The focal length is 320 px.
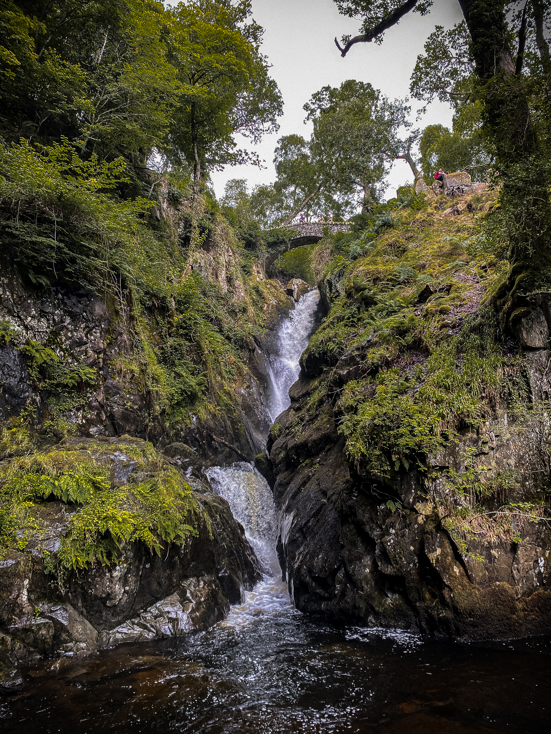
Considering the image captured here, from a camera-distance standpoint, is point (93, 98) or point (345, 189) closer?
point (93, 98)

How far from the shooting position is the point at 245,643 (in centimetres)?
507

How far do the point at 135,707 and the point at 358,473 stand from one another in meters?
4.16

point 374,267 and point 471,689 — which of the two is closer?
point 471,689

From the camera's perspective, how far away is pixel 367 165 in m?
16.8

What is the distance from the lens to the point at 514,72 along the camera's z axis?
4961mm

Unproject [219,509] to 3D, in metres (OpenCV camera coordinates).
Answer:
(-1.35, 3.45, 7.86)

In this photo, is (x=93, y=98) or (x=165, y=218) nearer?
(x=93, y=98)

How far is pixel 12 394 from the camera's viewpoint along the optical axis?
6.13m

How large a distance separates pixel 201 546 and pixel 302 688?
3.59 meters

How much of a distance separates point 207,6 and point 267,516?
25.8 meters

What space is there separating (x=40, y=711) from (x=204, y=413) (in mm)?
8559

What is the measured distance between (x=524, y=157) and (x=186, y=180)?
1466 centimetres

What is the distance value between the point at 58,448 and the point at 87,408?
1.68 m

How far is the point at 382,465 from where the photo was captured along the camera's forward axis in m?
5.26

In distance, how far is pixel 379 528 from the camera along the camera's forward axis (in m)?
5.30

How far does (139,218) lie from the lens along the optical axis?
36.6 ft

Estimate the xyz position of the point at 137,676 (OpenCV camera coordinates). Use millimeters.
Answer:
(-1645, 3699, 3867)

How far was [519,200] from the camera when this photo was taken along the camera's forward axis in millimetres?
4434

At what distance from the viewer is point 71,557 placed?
184 inches

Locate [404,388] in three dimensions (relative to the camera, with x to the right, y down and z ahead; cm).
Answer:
(234, 39, 588)

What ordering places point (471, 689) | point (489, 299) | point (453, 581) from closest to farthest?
point (471, 689), point (453, 581), point (489, 299)

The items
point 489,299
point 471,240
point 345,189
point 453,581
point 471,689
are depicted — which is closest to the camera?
point 471,689
